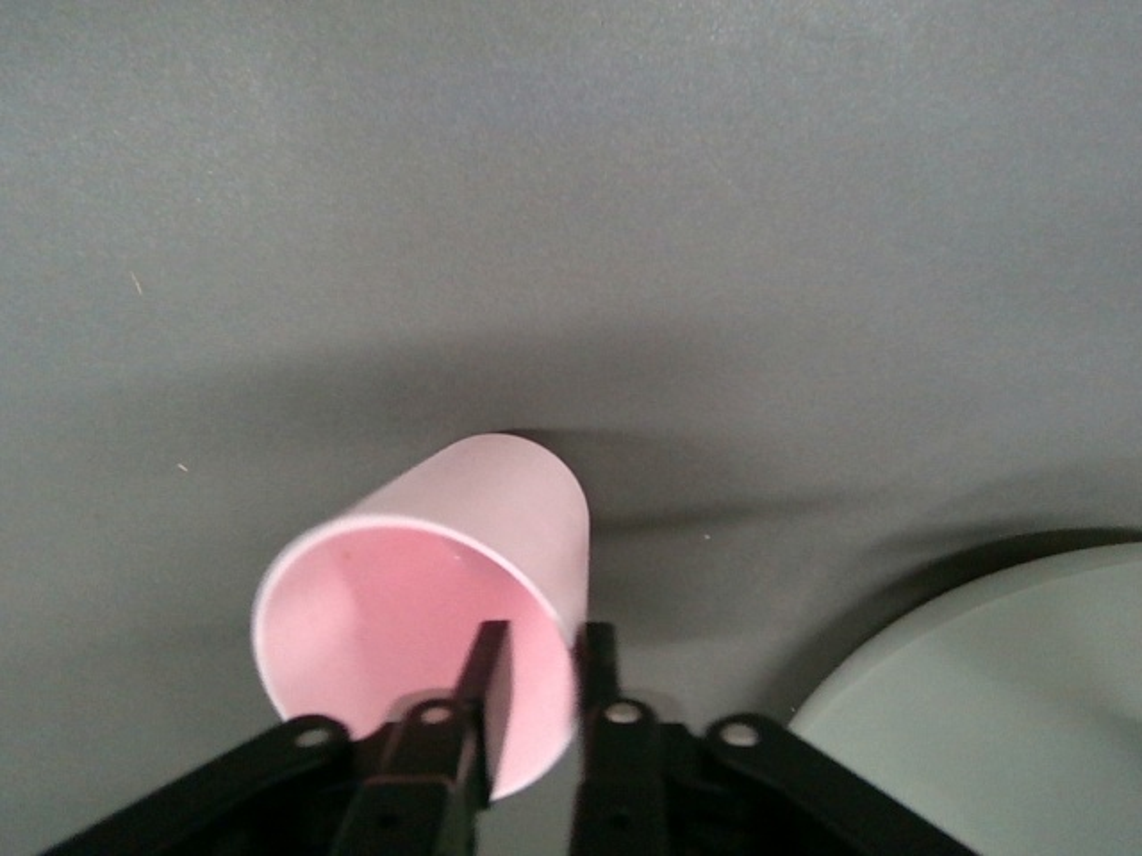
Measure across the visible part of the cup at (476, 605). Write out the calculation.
Real size: about 6.2 cm
Edge pixels: (298, 538), (574, 642)
Size in pixels = sqrt((574 - 298)^2 + (642 - 538)^2) = 295 px
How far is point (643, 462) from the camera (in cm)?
22.1
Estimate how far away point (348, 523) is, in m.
0.14
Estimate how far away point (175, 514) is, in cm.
23.7
